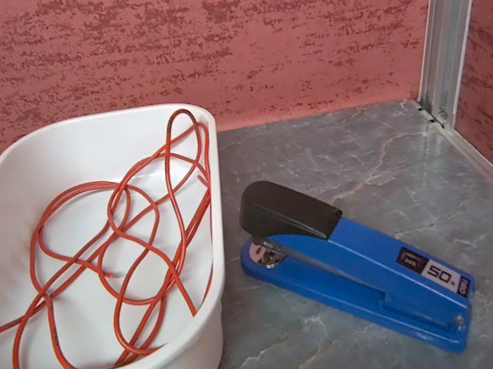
If the camera rolled a full turn around its lens axis, which side of the image would the blue stapler be on, right or left?
Right.

If I push the blue stapler from its left side, will it move toward the centre or away from the centre of the photo?
Away from the centre.

